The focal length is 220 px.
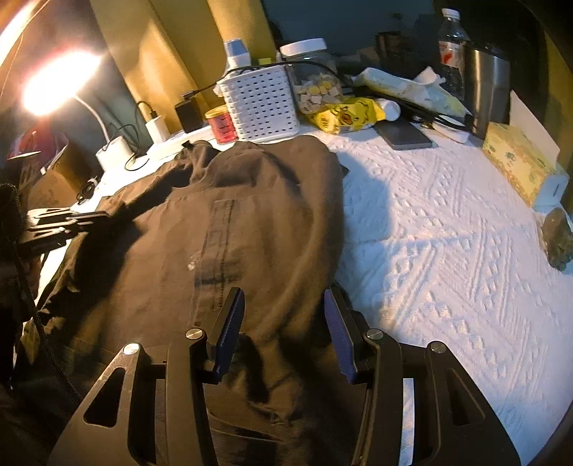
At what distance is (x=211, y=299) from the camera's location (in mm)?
158

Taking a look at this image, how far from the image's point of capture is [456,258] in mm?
135

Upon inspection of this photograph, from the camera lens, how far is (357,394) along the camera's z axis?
0.096 m

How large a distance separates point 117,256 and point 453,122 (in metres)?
0.494

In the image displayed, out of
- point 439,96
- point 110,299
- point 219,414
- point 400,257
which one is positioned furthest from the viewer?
point 439,96

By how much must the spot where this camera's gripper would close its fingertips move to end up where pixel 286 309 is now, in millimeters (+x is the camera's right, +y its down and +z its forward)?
(1, 12, 7)

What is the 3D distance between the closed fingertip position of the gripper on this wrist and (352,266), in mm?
57

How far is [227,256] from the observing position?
0.181m

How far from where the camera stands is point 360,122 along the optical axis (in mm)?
270

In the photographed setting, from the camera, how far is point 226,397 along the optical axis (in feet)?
0.350

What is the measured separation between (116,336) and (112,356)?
0.85 inches

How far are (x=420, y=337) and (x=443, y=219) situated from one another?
108 mm

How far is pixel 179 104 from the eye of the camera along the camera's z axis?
0.337m

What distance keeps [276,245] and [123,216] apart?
227mm

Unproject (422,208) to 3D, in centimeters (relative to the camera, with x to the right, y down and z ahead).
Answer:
(12.7, -2.4, 17.4)

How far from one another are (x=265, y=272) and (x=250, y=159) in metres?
0.142

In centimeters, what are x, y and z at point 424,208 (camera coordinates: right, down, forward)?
(12.8, -2.3, 17.3)

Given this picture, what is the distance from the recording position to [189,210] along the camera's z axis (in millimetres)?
238

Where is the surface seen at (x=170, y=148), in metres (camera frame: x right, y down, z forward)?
(-0.230, -0.173, 0.382)

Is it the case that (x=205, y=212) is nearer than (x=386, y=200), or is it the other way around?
(x=386, y=200)

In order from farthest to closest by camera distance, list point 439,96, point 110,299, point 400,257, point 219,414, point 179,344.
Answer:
point 439,96 → point 110,299 → point 400,257 → point 219,414 → point 179,344

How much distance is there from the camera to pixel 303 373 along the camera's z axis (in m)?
0.110

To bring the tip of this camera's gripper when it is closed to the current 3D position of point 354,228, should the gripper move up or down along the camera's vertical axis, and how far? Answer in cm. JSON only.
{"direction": "up", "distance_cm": 4.1}

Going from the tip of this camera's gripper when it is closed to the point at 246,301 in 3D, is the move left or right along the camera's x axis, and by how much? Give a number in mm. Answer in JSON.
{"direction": "left", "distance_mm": 28}

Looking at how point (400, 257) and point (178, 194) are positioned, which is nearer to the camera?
point (400, 257)

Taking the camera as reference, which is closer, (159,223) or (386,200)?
(386,200)

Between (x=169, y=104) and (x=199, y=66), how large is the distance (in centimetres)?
10.5
